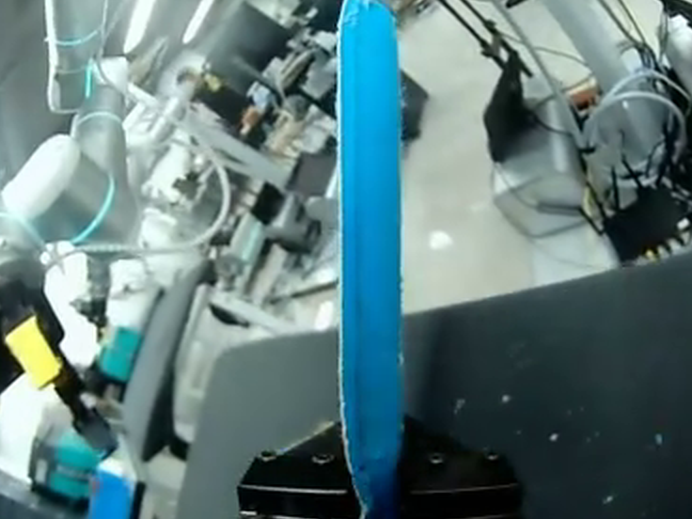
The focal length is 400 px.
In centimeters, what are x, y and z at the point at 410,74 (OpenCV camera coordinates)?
(45.2, -136.2, 266.8)

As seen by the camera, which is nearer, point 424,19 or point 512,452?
point 512,452

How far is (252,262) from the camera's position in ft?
10.701

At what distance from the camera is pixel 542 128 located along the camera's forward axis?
867 millimetres

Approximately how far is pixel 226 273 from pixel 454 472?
3669mm

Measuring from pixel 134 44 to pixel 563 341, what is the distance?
16.336 feet

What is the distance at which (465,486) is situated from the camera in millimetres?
72

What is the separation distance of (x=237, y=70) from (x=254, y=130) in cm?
40.2

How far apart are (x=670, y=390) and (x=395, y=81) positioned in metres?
0.165

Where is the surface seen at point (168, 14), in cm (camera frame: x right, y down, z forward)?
(-256.2, -345.5, 442.0)

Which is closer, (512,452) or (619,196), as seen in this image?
(512,452)

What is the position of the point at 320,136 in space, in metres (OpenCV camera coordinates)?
(-0.161, -0.748, 2.341)

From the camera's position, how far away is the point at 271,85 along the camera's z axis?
205.9 centimetres

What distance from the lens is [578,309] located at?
0.182 m

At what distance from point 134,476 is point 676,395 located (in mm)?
1409

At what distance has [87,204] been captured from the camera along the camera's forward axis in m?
0.377

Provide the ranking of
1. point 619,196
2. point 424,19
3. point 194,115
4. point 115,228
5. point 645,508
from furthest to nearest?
1. point 424,19
2. point 194,115
3. point 619,196
4. point 115,228
5. point 645,508

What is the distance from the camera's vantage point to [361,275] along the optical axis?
74 millimetres

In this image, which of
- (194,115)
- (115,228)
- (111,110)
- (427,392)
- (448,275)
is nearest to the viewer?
(427,392)

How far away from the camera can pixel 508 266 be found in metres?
1.157

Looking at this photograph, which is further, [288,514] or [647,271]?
[647,271]

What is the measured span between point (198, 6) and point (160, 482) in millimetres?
6366

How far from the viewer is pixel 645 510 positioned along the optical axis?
103 mm
